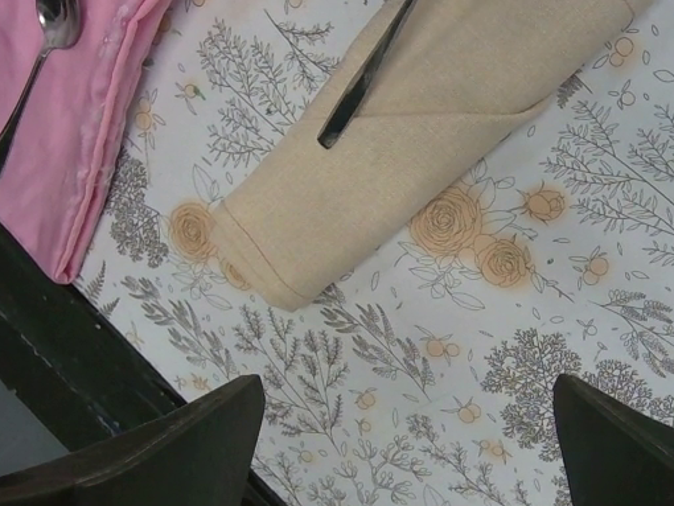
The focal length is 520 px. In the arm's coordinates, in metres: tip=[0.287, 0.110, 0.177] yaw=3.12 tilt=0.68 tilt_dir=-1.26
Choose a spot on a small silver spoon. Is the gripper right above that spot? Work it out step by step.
Small silver spoon: at (60, 16)
Spot straight below the gripper: (483, 288)
Offset right in the picture ≈ -0.265 m
Offset up in the picture ≈ 0.162 m
Picture right, in the arm's axes = (cos(yaw), sin(yaw)) = (cos(3.12), sin(3.12)) = (-1.000, 0.022)
Picture up, in the arm's axes = (-sin(yaw), cos(yaw)) = (-0.022, -1.000)
Move = offset right × picture right + offset up × picture up = -0.265 × (-1.000, 0.022) + 0.162 × (-0.022, -1.000) = (0.261, -0.168) m
New position = tip + move = (0.287, 0.110) + (0.261, -0.168) = (0.548, -0.058) m
Length of the move = √(0.261² + (-0.168)²) = 0.310 m
Lined up (within 0.02 m)? 0.310 ≥ 0.02, so no
